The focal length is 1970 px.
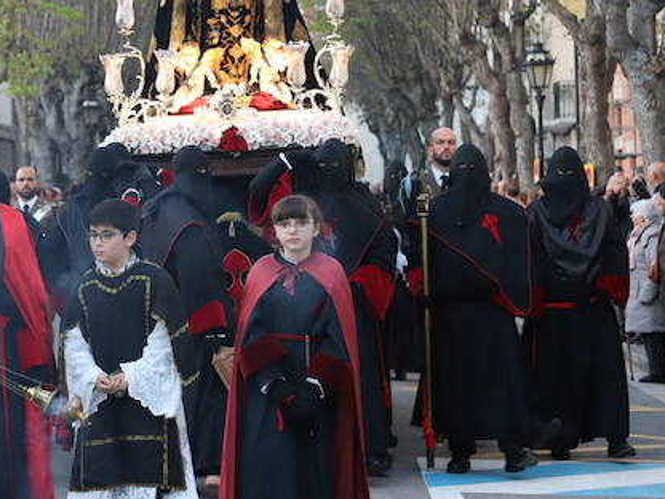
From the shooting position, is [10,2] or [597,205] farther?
[10,2]

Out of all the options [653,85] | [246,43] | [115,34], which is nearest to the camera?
[246,43]

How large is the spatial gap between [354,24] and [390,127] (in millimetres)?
17246

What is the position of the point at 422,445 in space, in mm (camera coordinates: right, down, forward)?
(598, 1302, 13224)

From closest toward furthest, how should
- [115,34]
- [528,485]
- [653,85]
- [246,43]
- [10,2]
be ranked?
1. [528,485]
2. [246,43]
3. [653,85]
4. [10,2]
5. [115,34]

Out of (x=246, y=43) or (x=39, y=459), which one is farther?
(x=246, y=43)

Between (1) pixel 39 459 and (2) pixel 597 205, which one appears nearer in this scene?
(1) pixel 39 459

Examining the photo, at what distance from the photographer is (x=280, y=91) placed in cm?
1806

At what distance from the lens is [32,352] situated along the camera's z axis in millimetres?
8240

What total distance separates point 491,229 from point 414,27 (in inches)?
1587

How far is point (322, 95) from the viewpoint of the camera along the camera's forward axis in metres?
18.3

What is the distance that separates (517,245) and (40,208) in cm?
810

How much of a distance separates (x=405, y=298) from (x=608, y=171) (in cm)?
1469

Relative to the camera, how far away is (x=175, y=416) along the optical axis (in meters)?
8.19

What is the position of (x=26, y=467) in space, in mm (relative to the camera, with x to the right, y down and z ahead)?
(-1281, 916, 8204)

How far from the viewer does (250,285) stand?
8278 millimetres

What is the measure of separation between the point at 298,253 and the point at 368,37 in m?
49.7

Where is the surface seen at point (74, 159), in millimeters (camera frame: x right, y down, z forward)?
(-6818, -2385, 51713)

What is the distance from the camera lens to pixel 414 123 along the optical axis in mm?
61755

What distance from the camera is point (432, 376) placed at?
1160 cm

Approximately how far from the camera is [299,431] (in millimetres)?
8153

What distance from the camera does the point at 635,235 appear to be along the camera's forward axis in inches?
700

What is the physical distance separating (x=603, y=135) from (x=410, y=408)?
1519cm
